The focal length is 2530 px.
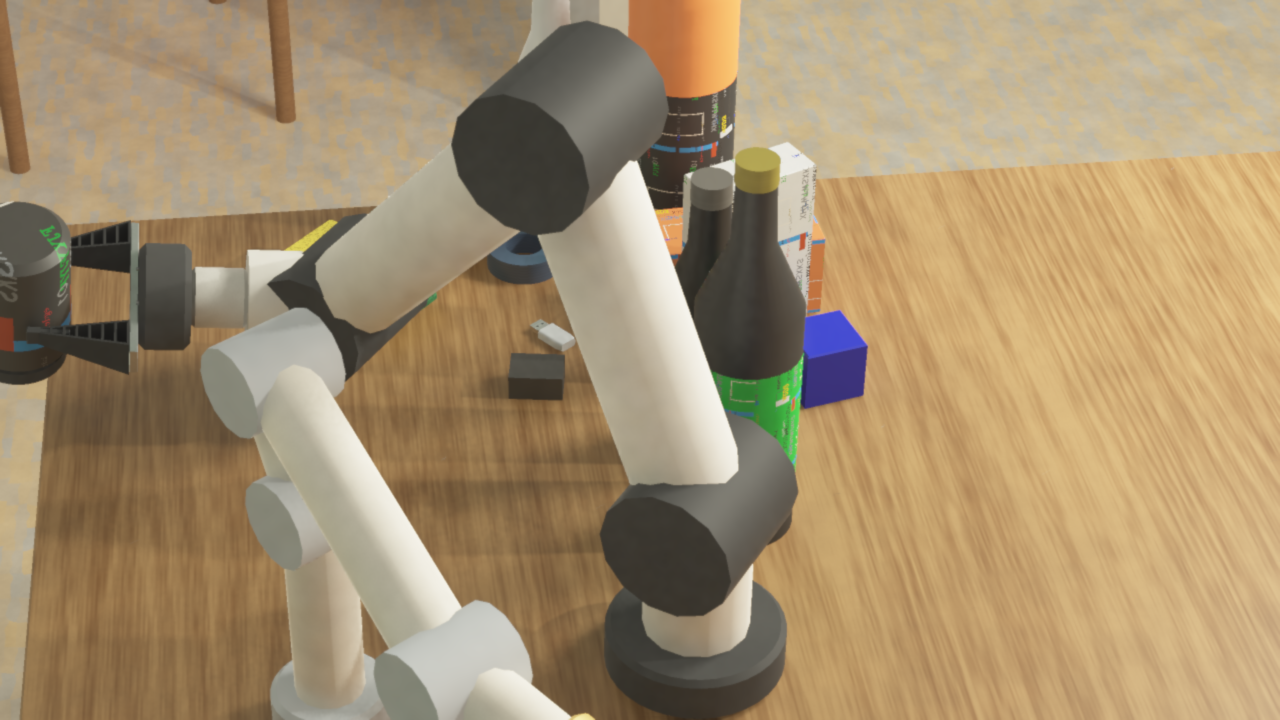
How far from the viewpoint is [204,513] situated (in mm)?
1816

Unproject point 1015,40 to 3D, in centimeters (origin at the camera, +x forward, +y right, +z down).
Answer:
(384.1, 57.0, -48.5)

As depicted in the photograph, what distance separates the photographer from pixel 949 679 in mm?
1690

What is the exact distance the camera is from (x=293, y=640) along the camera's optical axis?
158.7cm

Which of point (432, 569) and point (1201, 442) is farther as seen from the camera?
point (1201, 442)

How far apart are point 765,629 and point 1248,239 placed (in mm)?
683

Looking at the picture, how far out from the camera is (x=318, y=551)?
151.5cm

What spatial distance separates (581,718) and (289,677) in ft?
1.152

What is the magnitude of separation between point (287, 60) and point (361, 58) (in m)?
0.227

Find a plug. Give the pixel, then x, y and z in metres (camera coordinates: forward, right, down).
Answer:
(553,335), at (1.984, -0.068, -0.019)

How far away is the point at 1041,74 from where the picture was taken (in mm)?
3759

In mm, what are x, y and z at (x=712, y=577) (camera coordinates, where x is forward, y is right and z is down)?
(1579, 45, 136)

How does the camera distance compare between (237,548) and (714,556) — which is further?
(237,548)

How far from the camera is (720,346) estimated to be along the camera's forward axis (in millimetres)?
1695

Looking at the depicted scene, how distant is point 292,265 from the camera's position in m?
1.844

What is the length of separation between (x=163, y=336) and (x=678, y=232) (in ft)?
1.369

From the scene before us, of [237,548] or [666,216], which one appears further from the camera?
[666,216]

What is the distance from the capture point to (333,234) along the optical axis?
187.3 cm
